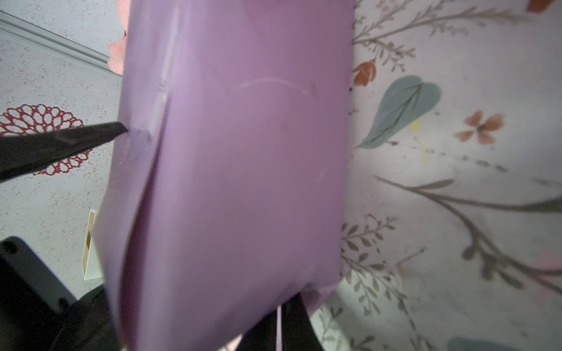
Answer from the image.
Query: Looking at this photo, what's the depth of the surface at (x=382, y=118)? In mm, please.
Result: Roughly 86 millimeters
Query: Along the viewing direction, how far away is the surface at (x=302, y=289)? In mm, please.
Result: Roughly 76 millimeters
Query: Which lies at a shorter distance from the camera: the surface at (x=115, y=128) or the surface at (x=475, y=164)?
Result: The surface at (x=475, y=164)
